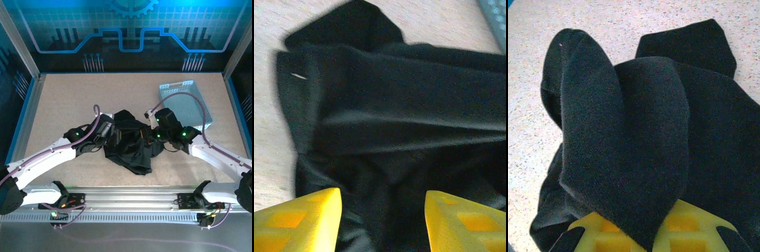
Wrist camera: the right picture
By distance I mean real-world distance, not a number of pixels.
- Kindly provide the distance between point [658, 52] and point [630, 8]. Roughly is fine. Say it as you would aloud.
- One hundred thirty millimetres
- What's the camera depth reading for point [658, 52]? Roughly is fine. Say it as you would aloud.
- Two hundred eighty-nine millimetres
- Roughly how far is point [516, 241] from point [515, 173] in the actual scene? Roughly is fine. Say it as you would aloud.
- One hundred one millimetres
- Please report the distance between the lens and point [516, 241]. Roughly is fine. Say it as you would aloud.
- Three hundred three millimetres
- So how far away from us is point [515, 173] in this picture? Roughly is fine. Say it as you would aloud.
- Three hundred forty-three millimetres
